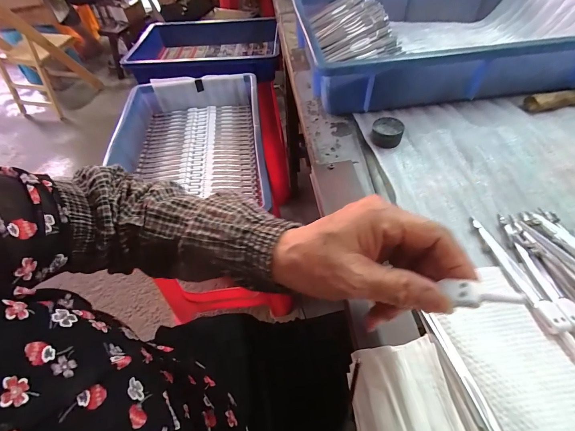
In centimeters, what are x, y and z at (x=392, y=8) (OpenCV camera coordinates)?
(19.2, -37.8, 51.2)

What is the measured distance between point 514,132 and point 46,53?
263.8cm

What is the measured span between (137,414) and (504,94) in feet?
1.835

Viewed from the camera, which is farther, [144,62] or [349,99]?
[144,62]

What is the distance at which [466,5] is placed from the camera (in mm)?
547

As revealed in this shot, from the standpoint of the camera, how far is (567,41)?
0.343 meters

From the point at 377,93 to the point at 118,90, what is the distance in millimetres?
2591

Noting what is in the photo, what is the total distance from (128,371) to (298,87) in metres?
0.437

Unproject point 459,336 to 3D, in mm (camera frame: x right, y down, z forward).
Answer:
(129, 91, 210)

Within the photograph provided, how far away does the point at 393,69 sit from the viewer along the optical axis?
13.69 inches

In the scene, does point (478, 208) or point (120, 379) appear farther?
point (478, 208)

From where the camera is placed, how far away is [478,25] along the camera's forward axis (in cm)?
55.5

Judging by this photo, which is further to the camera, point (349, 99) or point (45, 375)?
point (349, 99)

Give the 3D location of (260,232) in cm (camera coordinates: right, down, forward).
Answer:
(-1.9, 1.2, 19.4)

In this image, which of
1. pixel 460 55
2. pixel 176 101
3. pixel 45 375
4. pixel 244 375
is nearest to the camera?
pixel 45 375

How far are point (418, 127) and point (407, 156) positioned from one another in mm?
58

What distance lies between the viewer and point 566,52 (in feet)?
1.160

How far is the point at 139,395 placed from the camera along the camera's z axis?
0.198 meters

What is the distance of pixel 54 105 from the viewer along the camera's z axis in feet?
6.382

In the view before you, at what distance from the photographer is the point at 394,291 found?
162 mm

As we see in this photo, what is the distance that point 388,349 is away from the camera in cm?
20.7

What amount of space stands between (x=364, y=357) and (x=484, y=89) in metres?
0.399

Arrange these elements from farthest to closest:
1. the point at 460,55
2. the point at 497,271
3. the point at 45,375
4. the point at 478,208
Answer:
the point at 460,55, the point at 478,208, the point at 497,271, the point at 45,375
